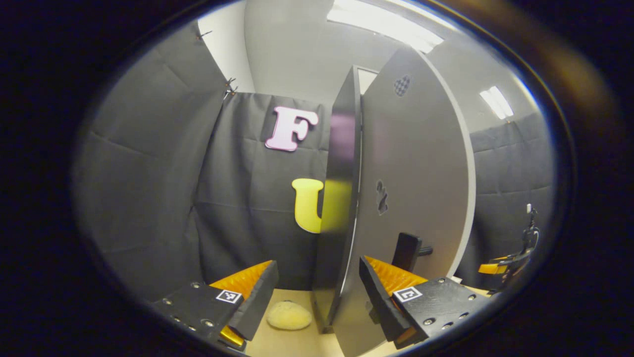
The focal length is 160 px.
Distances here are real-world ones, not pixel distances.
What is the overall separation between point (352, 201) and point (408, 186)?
161mm

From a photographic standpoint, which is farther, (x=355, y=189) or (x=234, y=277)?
(x=355, y=189)

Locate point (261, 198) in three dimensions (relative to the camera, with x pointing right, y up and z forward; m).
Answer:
(-0.280, -0.100, 0.778)

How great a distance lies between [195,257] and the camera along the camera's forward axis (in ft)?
1.673

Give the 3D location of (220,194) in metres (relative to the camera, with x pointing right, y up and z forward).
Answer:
(-0.486, -0.076, 0.697)

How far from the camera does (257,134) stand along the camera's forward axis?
2.787ft

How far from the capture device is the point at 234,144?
0.785 m

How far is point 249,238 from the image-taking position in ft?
2.314

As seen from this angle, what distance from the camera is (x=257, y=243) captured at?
71.4 cm

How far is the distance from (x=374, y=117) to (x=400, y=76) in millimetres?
133

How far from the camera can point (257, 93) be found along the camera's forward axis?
0.903 meters

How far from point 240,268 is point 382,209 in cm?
79.4

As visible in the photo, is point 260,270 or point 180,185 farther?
point 180,185

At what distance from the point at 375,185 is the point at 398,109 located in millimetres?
170

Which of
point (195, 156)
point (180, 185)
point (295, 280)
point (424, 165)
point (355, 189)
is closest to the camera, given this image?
point (424, 165)

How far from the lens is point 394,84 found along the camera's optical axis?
225 mm

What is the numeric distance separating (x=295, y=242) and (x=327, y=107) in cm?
102.5

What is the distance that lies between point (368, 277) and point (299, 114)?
103.7 centimetres

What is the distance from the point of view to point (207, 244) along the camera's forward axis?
1.961 ft

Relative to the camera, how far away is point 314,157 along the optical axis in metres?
0.926

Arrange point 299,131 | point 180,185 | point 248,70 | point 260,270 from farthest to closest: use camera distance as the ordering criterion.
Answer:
1. point 248,70
2. point 299,131
3. point 180,185
4. point 260,270

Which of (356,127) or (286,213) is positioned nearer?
(356,127)

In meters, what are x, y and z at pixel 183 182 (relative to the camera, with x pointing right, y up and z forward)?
(-0.601, -0.006, 0.533)
